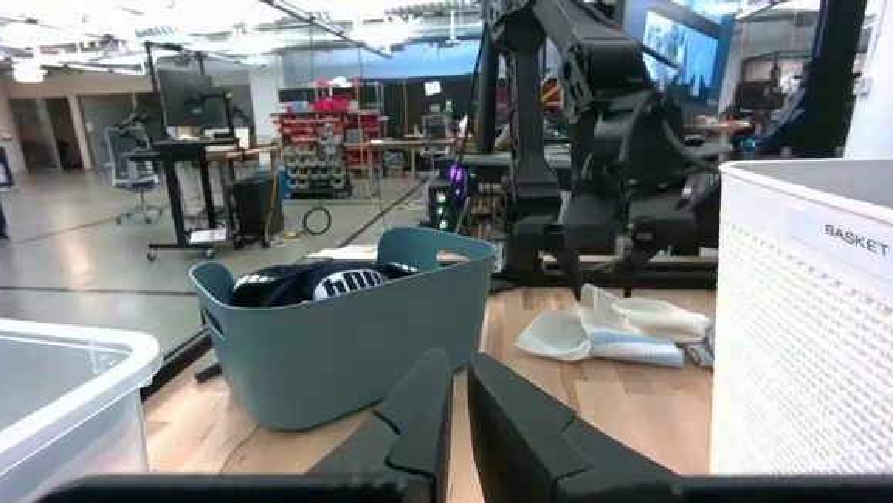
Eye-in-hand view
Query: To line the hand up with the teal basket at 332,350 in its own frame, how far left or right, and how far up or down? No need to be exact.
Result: It's 3in left and 4in down in the gripper's frame.
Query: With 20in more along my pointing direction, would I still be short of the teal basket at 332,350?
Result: No.
